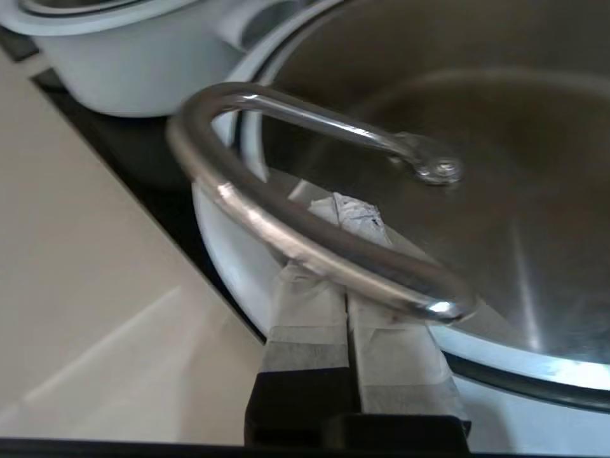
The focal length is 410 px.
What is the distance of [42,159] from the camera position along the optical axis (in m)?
0.450

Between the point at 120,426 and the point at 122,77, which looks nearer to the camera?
the point at 120,426

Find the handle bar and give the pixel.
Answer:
(304,238)

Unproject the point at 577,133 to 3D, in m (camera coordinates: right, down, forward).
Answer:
(0.207, -0.072, 0.303)

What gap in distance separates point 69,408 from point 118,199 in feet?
0.616

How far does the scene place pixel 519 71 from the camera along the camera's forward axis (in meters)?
0.326

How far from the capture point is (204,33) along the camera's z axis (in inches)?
15.01

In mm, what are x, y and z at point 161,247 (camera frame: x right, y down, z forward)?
(-116, 16, 327)

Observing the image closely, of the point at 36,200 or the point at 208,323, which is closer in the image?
the point at 208,323

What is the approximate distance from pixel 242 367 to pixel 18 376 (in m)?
0.166

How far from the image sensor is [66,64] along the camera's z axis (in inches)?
16.81

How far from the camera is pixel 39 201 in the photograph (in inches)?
15.87

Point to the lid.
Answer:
(563, 222)

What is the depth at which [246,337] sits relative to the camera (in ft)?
0.868

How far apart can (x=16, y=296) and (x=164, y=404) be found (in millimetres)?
179

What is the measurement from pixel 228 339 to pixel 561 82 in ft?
1.053

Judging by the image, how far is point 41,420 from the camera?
0.257m

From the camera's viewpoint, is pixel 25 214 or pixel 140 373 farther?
pixel 25 214

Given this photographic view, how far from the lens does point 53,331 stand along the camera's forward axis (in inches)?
11.75
